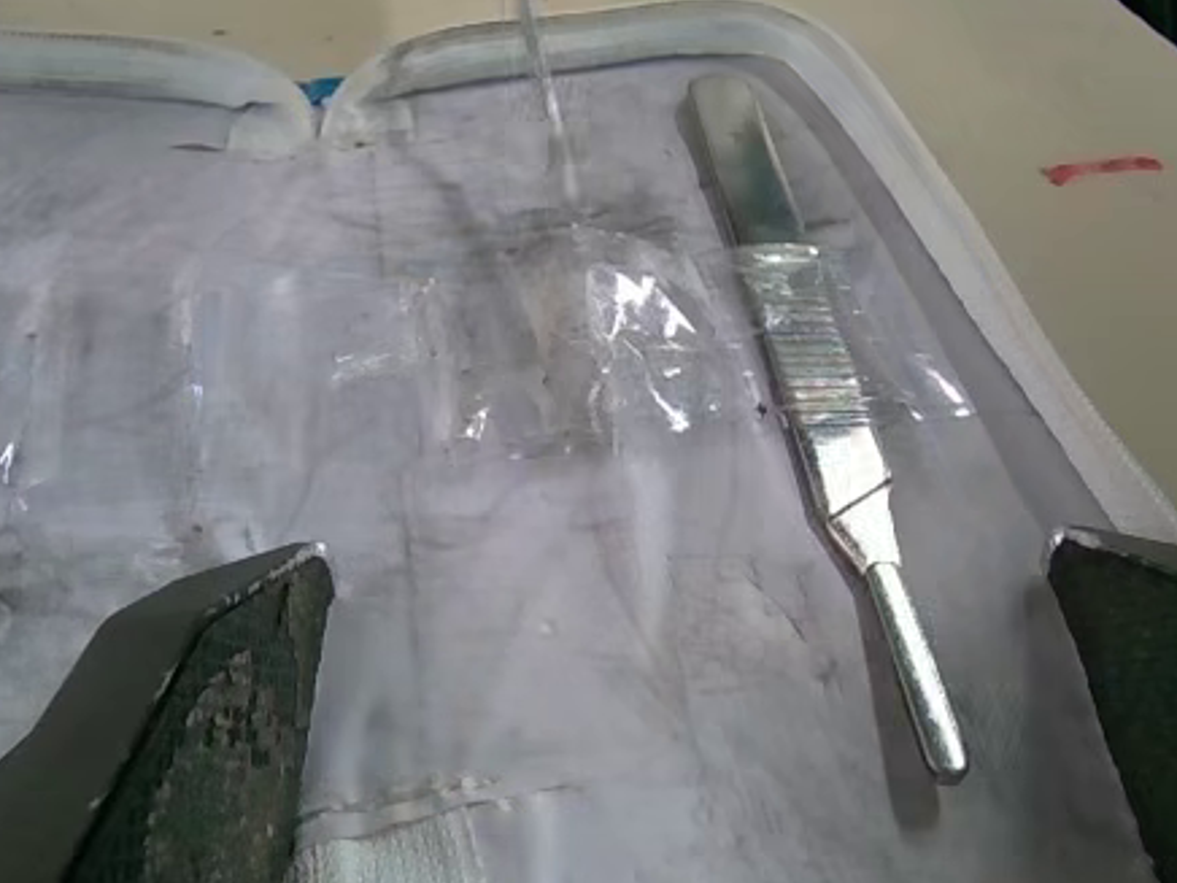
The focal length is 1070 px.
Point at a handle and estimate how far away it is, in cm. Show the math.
Position in the image: (919, 671)
Edges: (884, 564), (953, 781)
Apparent size = √((953 - 884)² + (781 - 564)²) = 228 px
Physical size ≈ 2.2 cm
Depth = focal length · physical size / apparent size = 1070 · 2.2 / 228 = 10.3 cm
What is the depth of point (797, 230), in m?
0.139
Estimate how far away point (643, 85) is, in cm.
16.5
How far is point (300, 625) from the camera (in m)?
0.089
